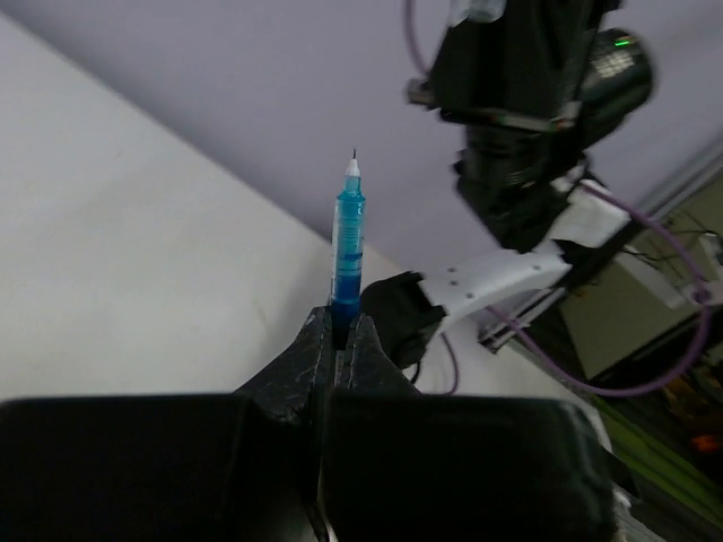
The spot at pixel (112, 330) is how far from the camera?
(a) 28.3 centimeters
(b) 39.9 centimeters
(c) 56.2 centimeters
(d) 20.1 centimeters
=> b
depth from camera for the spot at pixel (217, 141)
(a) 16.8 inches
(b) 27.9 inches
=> b
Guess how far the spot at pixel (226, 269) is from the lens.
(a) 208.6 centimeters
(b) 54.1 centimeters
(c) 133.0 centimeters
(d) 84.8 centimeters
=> b
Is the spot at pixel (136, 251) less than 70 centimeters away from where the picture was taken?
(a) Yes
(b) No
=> a
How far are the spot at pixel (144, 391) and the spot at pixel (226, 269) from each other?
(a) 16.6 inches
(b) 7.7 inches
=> b
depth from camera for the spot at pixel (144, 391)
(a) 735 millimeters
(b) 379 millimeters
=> b
